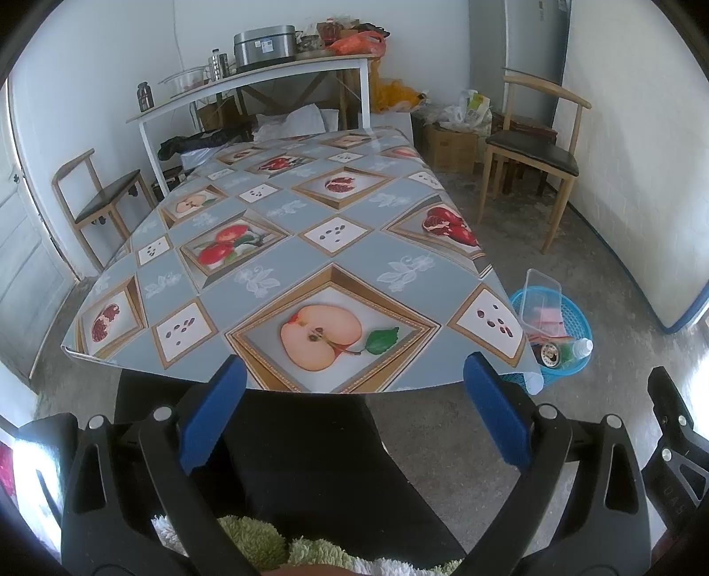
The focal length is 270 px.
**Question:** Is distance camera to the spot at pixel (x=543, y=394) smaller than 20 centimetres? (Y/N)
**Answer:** N

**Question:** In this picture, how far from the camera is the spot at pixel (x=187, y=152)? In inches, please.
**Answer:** About 44 inches from the camera.

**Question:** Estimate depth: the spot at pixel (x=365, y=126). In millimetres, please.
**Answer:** It's about 979 millimetres away.

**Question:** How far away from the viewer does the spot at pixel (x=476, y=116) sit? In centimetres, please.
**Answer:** The depth is 147 centimetres.

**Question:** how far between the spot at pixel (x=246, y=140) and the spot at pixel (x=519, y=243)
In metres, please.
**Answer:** ~1.49 metres

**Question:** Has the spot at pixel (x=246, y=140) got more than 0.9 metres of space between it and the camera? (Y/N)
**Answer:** Y

